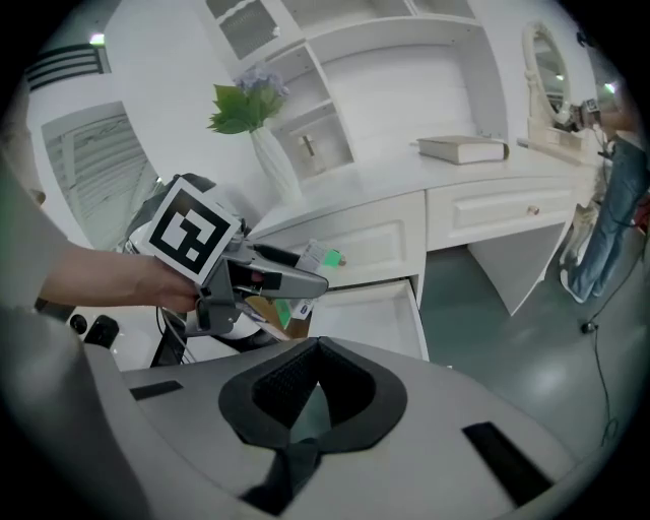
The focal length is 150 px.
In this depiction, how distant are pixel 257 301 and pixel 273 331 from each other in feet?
0.74

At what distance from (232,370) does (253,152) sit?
979 mm

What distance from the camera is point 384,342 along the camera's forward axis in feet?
1.43

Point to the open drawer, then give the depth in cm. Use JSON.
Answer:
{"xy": [372, 317], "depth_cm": 52.1}

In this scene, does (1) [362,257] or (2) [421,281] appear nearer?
(1) [362,257]

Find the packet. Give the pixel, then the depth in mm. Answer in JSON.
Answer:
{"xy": [316, 259], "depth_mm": 188}

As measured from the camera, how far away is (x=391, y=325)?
1.533 ft

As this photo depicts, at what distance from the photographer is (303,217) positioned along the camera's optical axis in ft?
1.00

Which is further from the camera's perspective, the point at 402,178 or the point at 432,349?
the point at 432,349

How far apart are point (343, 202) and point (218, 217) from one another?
219mm

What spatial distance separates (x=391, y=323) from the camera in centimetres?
47.2

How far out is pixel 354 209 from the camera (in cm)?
28.1

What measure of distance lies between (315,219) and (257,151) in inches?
9.42

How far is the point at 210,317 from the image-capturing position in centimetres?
13.1

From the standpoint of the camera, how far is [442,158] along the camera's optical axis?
0.28m

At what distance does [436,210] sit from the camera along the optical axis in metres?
0.25

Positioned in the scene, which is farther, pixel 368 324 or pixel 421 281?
pixel 368 324

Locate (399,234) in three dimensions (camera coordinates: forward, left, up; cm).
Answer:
(30.2, -16.0, 5.4)

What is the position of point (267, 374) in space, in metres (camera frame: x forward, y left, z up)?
(0.060, 0.026, -0.054)
